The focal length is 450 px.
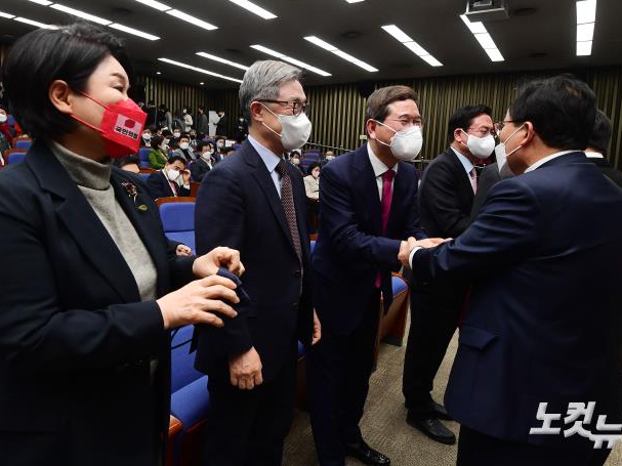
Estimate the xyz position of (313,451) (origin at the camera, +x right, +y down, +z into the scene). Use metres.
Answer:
(0.01, 1.00, 2.06)

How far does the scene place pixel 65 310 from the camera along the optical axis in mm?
779

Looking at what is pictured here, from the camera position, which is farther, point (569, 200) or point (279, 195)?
point (279, 195)

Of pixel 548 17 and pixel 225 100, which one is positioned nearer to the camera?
pixel 548 17

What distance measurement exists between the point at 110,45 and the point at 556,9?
316 inches

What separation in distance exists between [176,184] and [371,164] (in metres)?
4.61

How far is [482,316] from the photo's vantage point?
3.93ft

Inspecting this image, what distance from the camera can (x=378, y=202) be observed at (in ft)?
5.83

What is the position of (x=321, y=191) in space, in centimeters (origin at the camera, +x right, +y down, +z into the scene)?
(4, -17, 182)

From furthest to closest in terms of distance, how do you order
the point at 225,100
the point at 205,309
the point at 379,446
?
the point at 225,100 > the point at 379,446 > the point at 205,309

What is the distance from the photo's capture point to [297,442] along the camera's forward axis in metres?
2.11

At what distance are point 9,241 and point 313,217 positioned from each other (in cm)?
637

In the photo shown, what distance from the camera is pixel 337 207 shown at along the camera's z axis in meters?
1.73

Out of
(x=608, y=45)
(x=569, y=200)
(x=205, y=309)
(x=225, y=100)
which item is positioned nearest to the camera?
(x=205, y=309)

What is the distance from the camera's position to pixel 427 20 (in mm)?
7766

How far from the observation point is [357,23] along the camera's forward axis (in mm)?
8066

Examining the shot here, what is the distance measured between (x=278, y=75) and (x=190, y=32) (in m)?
8.98

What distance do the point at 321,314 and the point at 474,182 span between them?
112 centimetres

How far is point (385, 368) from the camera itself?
2906mm

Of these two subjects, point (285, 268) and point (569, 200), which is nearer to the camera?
point (569, 200)

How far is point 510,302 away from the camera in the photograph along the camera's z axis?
3.76 feet

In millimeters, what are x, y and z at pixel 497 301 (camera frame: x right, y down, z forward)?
(487, 180, 1173)

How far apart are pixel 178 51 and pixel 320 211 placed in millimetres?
10751
